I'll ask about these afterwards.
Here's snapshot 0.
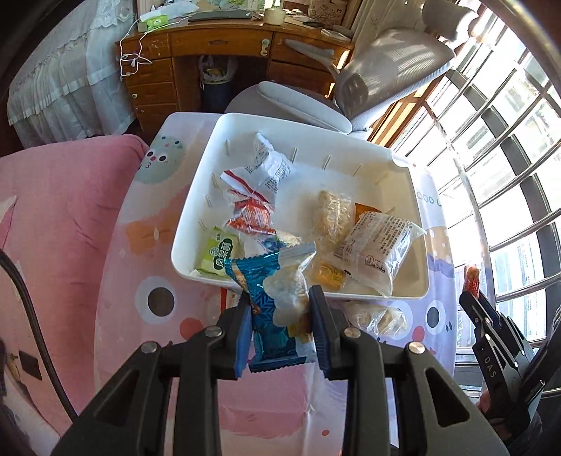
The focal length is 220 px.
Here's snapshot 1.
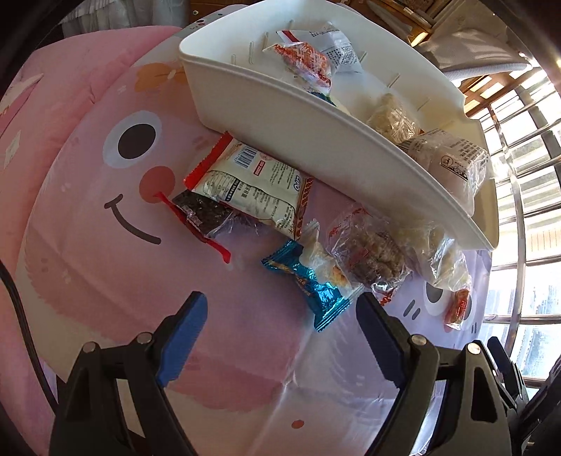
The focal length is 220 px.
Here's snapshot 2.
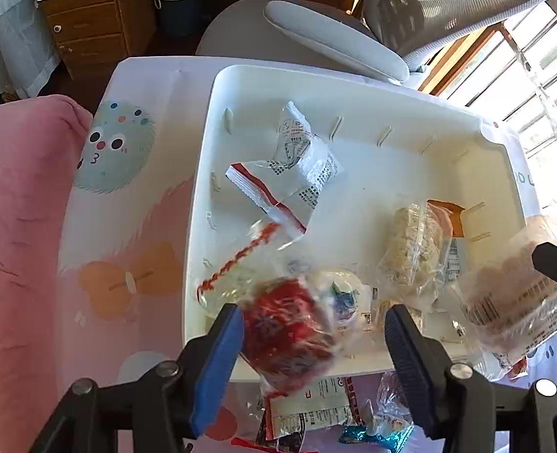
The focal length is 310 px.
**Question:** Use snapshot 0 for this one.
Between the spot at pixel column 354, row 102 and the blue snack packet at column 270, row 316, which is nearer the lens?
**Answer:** blue snack packet at column 270, row 316

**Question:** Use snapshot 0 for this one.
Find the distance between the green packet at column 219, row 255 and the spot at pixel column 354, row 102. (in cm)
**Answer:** 64

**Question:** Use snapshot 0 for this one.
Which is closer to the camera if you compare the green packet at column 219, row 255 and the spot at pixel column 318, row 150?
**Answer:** green packet at column 219, row 255

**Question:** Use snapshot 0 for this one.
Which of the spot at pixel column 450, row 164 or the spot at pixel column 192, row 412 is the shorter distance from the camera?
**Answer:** spot at pixel column 192, row 412

